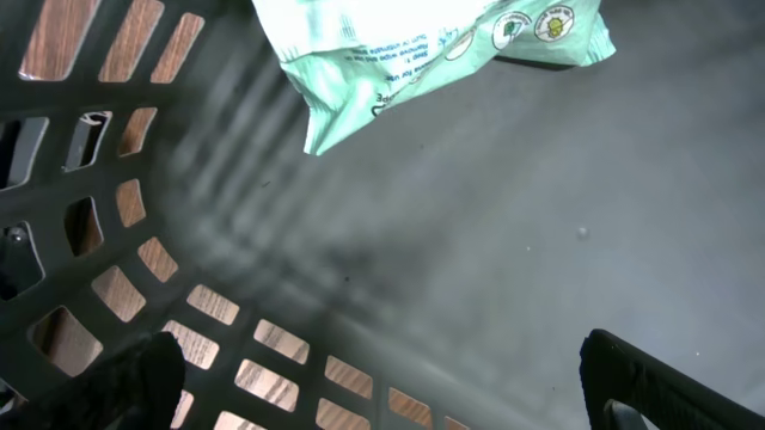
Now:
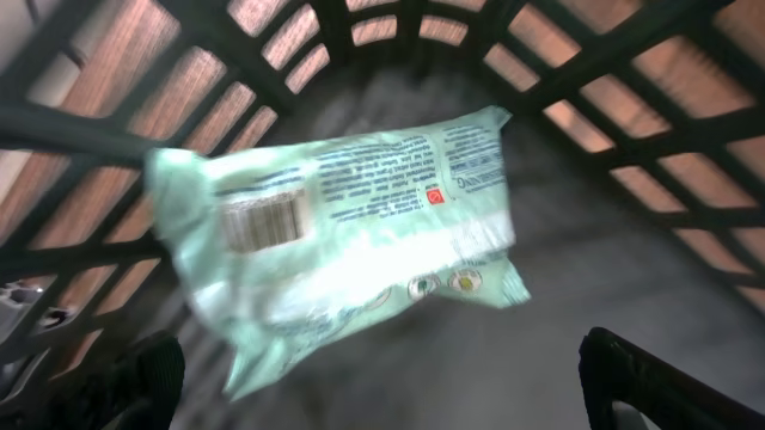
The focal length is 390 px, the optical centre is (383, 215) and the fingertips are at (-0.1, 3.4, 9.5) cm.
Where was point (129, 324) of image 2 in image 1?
[183, 106]
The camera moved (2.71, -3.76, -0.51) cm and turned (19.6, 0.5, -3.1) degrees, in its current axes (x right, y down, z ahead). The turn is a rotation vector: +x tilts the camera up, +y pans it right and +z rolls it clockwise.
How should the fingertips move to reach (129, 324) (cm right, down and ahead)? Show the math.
In image 1: (183, 106)
Lens distortion: small
With the camera's turn undone = (183, 106) rotated by (-19.6, -0.5, 3.1) degrees = (189, 232)
Shift in y = 232 - 324 = -92 px
Pixels from centre = 232 - 215 = 17 px
Depth = (focal length * move down - pixels from centre * move ahead) / shift = (390 * (-3.76) - 17 * (-0.51)) / (-92) = (-1466.4 - (-8.67)) / (-92) = -1457.73 / (-92) = 15.8 cm
Right of the camera ≈ -10.4 cm
Down from the camera ≈ 4.5 cm
From the fingertips = (right, down, depth) - fingertips = (-10.4, 4.5, 15.8) - (-0.1, 3.4, 9.5) = (-10.3, 1.1, 6.3) cm
Between the fingers? no
